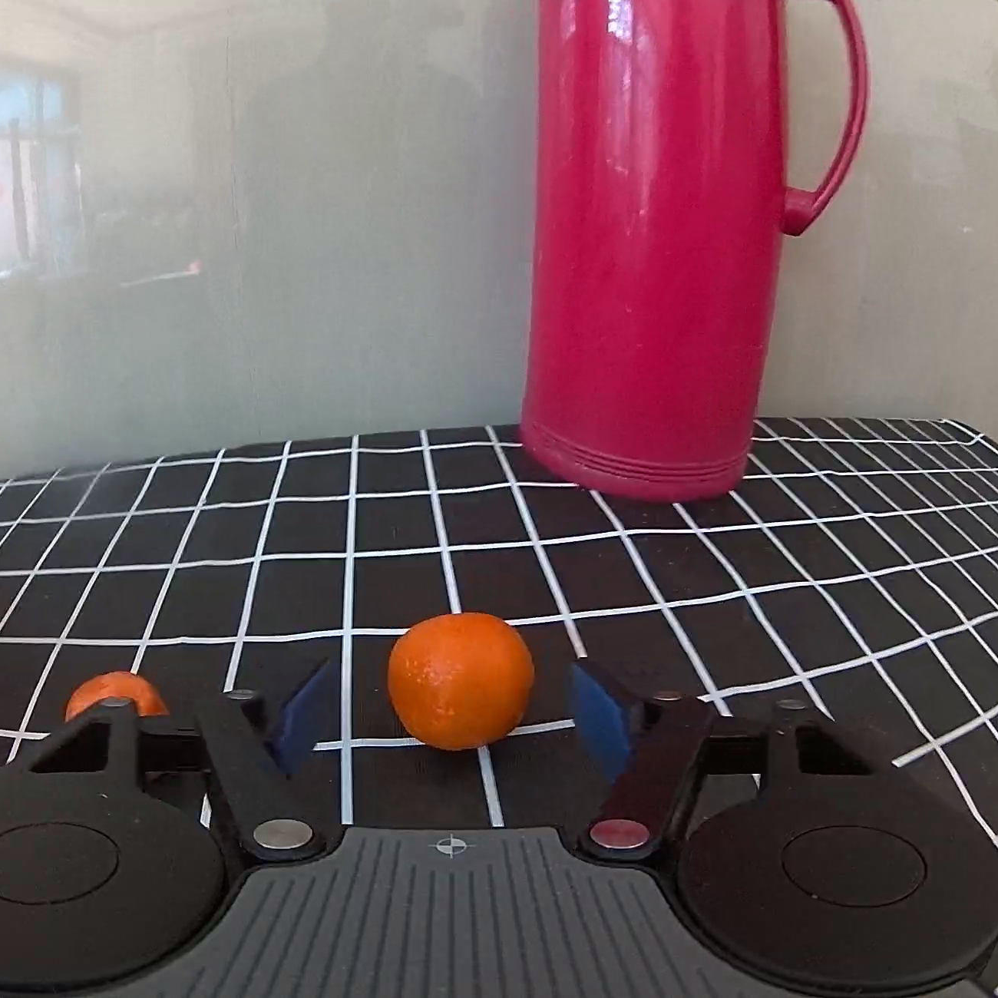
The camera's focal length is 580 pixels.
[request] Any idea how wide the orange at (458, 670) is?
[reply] Approx. 38 millimetres.
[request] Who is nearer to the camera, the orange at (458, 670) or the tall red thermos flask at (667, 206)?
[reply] The orange.
